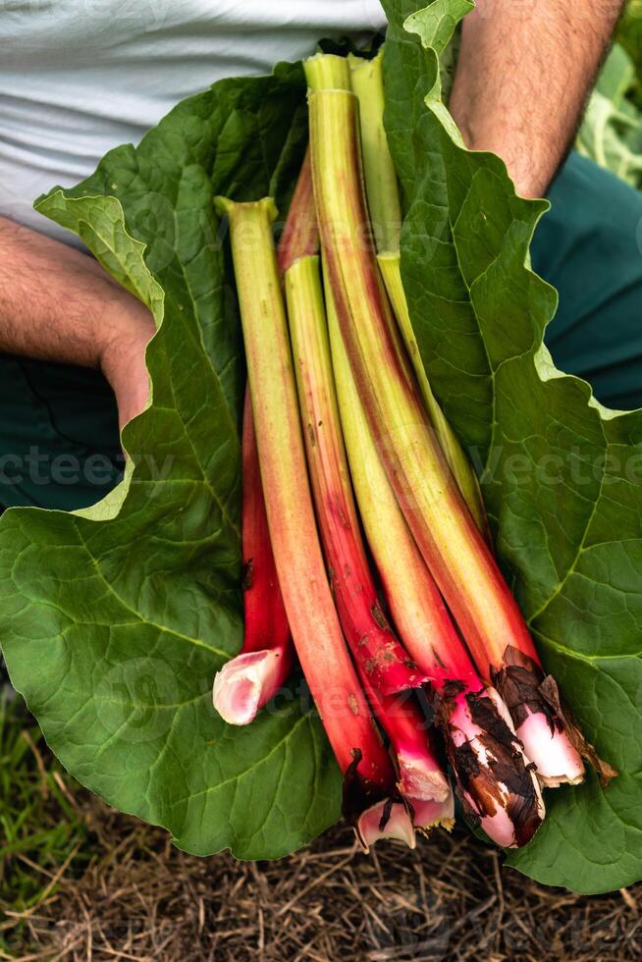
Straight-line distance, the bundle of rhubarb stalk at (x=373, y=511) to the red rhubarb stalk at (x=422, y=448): 0.04 meters.
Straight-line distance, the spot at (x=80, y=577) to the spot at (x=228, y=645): 0.10 meters.
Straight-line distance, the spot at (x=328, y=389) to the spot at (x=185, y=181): 0.17 meters.
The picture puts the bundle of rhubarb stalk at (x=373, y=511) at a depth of 0.82 meters.
